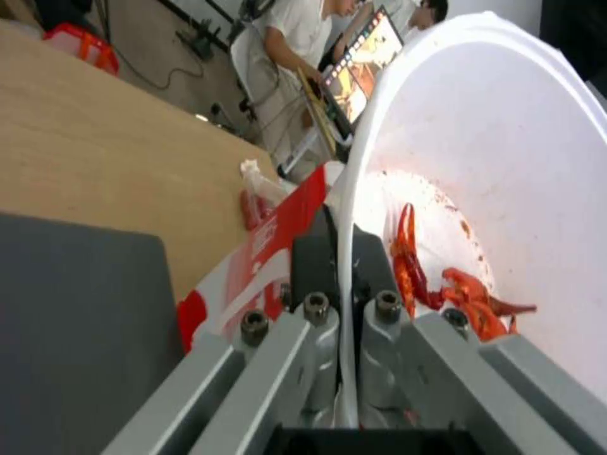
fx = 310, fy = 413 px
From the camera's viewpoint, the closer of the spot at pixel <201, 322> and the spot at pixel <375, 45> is the spot at pixel <201, 322>.
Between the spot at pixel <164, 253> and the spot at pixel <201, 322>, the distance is 14.5 cm.
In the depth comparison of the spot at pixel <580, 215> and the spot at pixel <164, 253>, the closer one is the spot at pixel <580, 215>.
